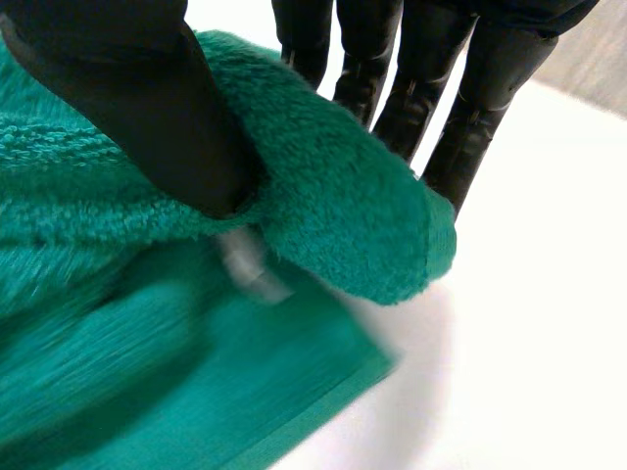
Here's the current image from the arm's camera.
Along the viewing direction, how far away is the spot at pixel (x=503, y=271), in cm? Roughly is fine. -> 21 centimetres
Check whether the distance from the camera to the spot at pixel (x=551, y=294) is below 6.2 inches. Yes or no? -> no
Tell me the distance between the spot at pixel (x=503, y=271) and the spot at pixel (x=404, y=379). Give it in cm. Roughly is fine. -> 10 centimetres
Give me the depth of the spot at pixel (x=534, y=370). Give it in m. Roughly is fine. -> 0.16 metres
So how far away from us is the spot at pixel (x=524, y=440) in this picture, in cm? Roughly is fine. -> 14 centimetres
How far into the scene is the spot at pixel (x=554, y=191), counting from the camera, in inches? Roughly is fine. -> 11 inches
